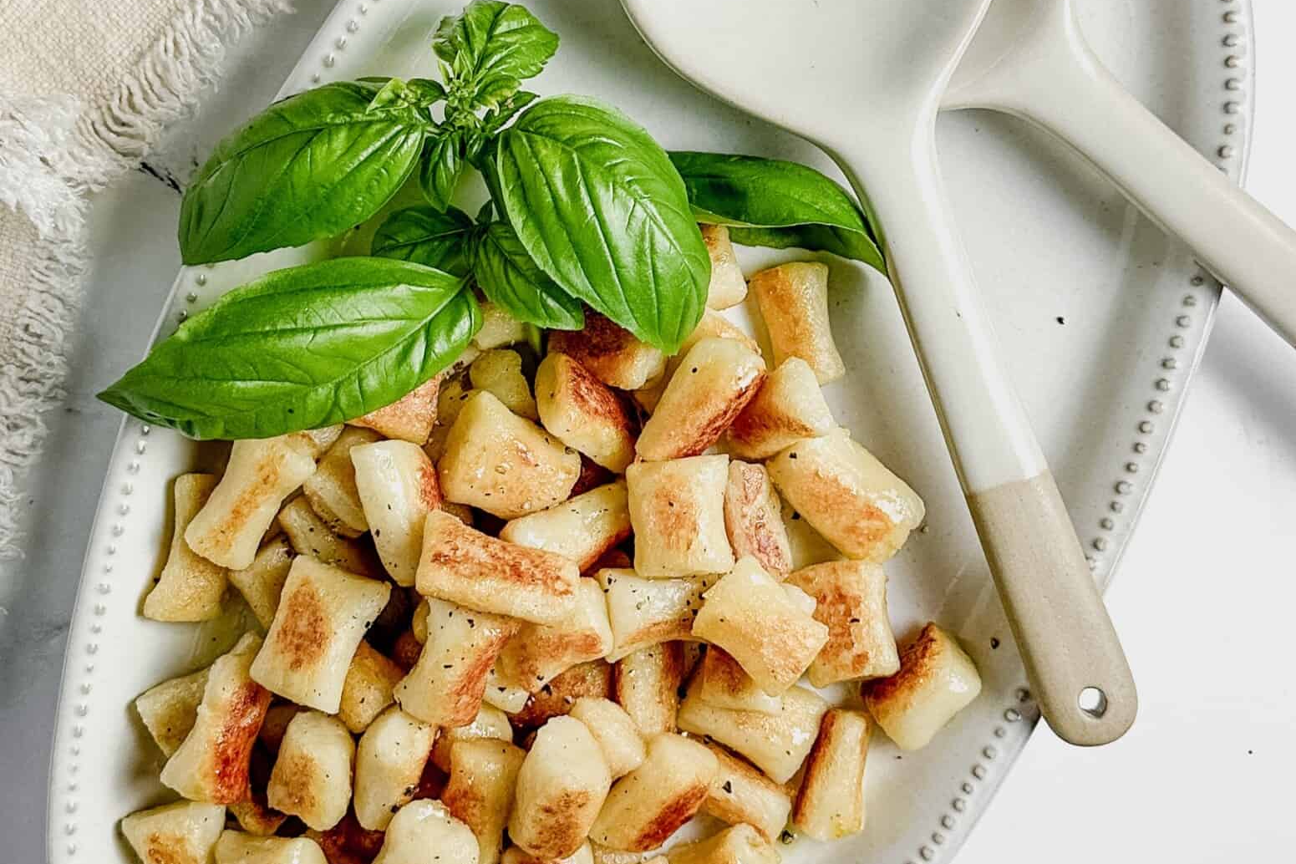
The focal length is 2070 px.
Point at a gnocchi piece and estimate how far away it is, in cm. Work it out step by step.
Location: (221, 730)
Endpoints: (197, 801), (253, 632)
Apparent size = sqrt((253 - 197)^2 + (801 - 632)^2) = 178 px
Physical size ≈ 3.8 cm
Depth = focal length * physical size / apparent size = 2070 * 3.8 / 178 = 44.2 cm
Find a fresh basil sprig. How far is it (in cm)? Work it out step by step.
Location: (434, 256)
Endpoints: (101, 397), (833, 179)
Apparent size = sqrt((833 - 101)^2 + (397 - 179)^2) = 764 px
Physical size ≈ 15.3 cm
Depth = focal length * physical size / apparent size = 2070 * 15.3 / 764 = 41.5 cm
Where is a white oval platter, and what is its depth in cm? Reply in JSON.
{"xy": [1023, 247], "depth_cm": 47.7}
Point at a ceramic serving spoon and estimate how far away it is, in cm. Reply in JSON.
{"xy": [869, 87], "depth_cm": 45.7}
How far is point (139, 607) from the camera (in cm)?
45.5
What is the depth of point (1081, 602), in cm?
45.0
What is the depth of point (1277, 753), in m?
0.509
